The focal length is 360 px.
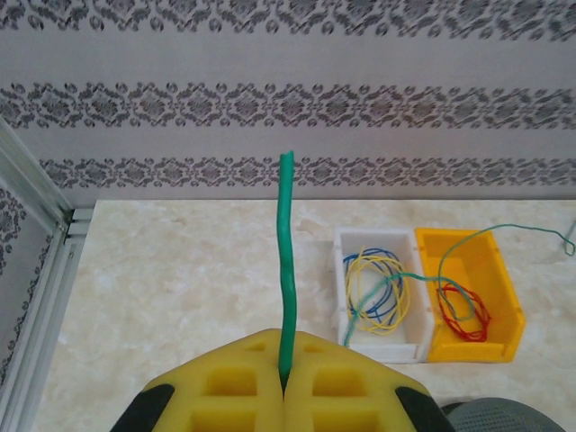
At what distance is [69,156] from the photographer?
518mm

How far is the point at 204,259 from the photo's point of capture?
0.564 metres

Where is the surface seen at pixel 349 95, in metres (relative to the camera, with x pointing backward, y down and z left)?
(-0.456, -0.159, -0.087)

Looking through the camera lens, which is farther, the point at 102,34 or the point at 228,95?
the point at 228,95

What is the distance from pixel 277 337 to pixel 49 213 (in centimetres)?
63.6

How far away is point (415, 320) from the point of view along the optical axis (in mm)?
477

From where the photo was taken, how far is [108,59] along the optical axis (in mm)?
394

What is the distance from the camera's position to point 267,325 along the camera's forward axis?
1.688 feet

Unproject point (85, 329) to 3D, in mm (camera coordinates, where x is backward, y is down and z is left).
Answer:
(-497, 157, 279)

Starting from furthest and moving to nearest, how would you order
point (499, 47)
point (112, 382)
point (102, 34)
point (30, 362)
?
point (30, 362), point (112, 382), point (499, 47), point (102, 34)

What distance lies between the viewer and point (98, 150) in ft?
1.681

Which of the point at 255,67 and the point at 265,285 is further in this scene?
the point at 265,285

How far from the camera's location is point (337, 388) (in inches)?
2.95

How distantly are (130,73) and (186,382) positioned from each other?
0.429 m

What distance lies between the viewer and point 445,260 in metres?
0.582

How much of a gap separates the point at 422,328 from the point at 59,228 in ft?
1.969

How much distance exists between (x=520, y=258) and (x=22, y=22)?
0.759 meters
